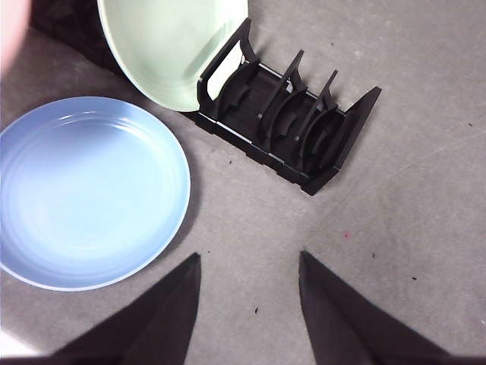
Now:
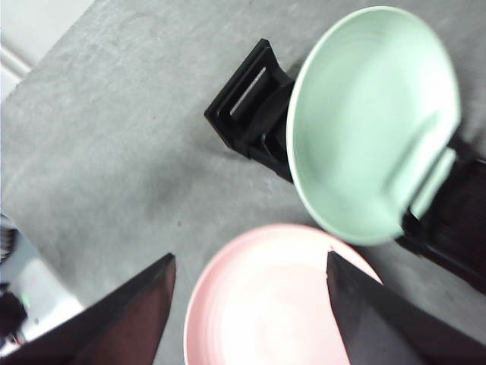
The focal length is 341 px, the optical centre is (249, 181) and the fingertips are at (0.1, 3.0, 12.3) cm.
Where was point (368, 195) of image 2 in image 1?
[173, 74]
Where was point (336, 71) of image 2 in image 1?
out of view
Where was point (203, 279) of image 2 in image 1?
out of view
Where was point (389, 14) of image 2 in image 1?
out of view
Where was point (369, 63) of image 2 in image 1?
out of view
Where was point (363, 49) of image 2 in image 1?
out of view
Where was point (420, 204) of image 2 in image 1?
[213, 87]
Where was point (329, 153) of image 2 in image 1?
[140, 30]
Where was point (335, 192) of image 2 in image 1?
[143, 60]
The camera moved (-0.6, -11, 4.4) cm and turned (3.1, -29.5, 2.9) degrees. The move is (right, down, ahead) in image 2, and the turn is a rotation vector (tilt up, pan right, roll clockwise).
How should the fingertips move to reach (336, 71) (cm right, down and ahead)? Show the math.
Same point in image 1: out of view, so can't triangulate
Depth ≈ 29.4 cm
Right of the camera = (x - centre x) * depth / focal length = (336 - 249) * 29.4 / 341 = 7.5 cm
Down from the camera = (y - centre y) * depth / focal length = (71 - 181) * 29.4 / 341 = -9.5 cm
From the fingertips = (right, down, depth) - fingertips = (7.5, -9.5, 29.4) - (0.1, 3.0, 12.3) = (7.4, -12.5, 17.1) cm
Would closing now pinch that exact spot? no
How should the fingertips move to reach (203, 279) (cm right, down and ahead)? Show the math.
Same point in image 1: out of view, so can't triangulate
Depth ≈ 36.5 cm
Right of the camera = (x - centre x) * depth / focal length = (203 - 249) * 36.5 / 341 = -4.9 cm
Down from the camera = (y - centre y) * depth / focal length = (279 - 181) * 36.5 / 341 = 10.5 cm
From the fingertips = (right, down, depth) - fingertips = (-4.9, 10.5, 36.5) - (0.1, 3.0, 12.3) = (-5.0, 7.5, 24.2) cm
Would closing now pinch that exact spot? no
